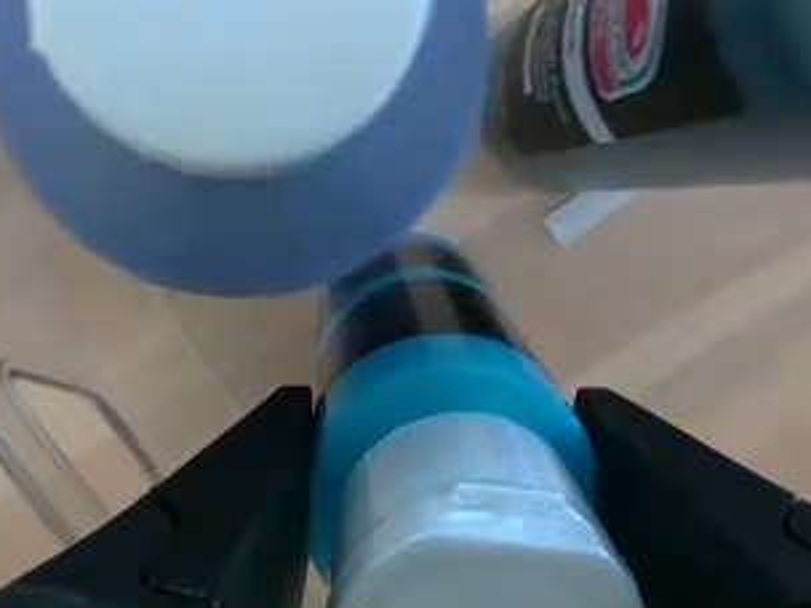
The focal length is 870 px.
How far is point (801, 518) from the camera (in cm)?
7.0
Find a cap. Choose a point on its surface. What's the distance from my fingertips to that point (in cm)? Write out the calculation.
Where the fingertips would meet: pixel (440, 426), depth: about 11.0 cm
Cap: pixel (486, 604), depth: about 6.7 cm
Forward = object depth - fingertip depth = 6.7 - 11.0 = -4.3 cm
Right of the fingertips: about 0.0 cm
Down from the fingertips: about 0.7 cm
Distance = sqrt(forward^2 + right^2 + down^2) = sqrt((-4.3)^2 + 0.0^2 + 0.7^2) = 4.4 cm
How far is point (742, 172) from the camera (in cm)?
12.9
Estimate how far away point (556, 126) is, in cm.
17.2
